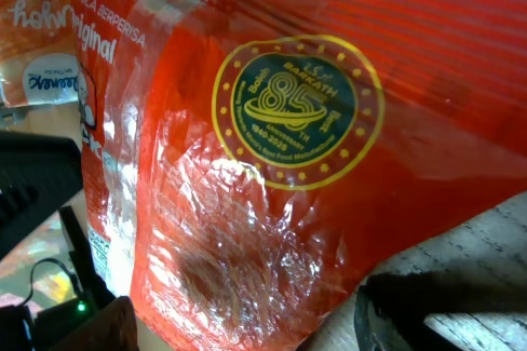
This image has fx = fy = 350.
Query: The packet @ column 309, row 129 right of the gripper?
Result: Yep
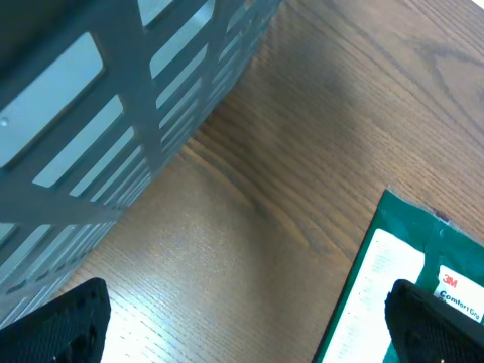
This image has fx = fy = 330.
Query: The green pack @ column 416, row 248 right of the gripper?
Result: Yep
